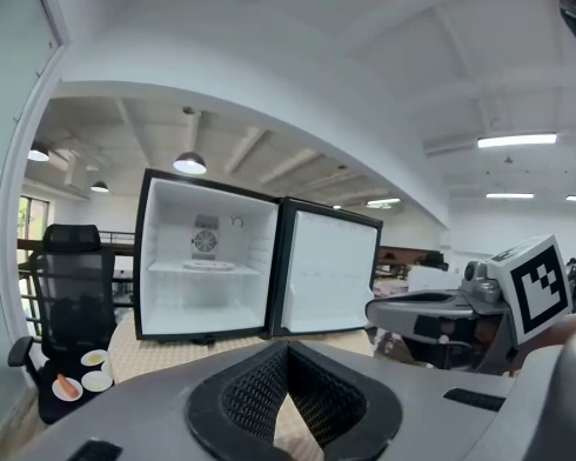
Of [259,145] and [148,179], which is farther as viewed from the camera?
[259,145]

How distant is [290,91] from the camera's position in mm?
1538

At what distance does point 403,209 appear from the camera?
522.0cm

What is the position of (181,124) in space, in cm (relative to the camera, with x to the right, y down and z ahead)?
(-196.6, -206.7, 285.1)

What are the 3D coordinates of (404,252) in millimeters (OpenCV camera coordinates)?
(3531, 581, 4809)

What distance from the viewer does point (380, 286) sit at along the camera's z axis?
1568mm

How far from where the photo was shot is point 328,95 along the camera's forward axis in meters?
1.784

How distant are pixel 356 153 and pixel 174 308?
226.0 centimetres

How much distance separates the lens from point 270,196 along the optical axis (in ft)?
1.877

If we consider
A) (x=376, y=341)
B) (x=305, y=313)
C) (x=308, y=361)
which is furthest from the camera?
(x=376, y=341)

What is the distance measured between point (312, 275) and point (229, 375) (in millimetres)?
532

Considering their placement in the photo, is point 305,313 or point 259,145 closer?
point 305,313

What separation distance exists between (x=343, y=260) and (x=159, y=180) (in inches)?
24.41

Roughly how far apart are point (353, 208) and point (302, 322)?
5.373 metres

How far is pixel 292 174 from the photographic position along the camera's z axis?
15.780ft

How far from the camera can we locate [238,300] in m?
0.697

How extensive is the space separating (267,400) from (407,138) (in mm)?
3906

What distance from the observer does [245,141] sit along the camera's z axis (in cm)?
388.4

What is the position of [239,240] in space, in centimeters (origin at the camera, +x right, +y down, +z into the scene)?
(-20.2, 3.9, 71.9)

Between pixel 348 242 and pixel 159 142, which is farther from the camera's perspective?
pixel 159 142

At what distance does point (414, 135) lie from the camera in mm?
2973

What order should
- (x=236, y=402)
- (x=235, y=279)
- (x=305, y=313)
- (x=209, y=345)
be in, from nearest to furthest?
(x=236, y=402)
(x=209, y=345)
(x=305, y=313)
(x=235, y=279)

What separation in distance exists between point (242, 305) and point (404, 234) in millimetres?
5806
